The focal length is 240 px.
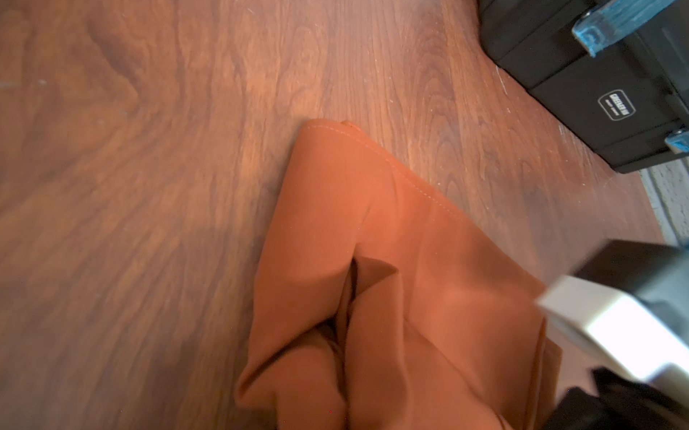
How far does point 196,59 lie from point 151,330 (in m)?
0.125

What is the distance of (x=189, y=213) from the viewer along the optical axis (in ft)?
0.349

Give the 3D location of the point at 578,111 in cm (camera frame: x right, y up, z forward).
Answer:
(33.0, 13.8, 35.4)

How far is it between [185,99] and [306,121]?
0.063m

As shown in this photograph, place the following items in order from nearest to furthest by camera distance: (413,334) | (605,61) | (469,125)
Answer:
(413,334), (469,125), (605,61)

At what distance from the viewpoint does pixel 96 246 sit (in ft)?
0.290

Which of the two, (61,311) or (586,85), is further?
(586,85)

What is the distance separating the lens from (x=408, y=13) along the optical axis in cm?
25.0

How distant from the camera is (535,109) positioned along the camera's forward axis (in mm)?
339

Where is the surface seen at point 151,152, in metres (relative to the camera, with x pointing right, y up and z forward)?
(-0.085, 0.026, 0.106)

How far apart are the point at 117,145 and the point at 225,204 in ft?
0.155

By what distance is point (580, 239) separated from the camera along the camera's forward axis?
0.957 ft

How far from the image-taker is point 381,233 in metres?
0.148

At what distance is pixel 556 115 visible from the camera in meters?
0.368

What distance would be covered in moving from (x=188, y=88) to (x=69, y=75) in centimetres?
4.2

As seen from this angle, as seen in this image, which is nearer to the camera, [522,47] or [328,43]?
[328,43]

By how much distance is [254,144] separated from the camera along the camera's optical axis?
5.12 inches

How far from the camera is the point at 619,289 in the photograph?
0.393ft

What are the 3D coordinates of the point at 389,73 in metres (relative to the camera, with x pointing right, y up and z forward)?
(0.037, 0.110, 0.206)

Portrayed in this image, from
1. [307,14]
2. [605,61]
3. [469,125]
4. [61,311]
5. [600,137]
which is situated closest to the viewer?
[61,311]

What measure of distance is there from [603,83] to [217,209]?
0.457 meters

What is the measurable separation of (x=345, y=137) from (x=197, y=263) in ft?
0.346

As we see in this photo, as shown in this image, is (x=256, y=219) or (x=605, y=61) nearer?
(x=256, y=219)
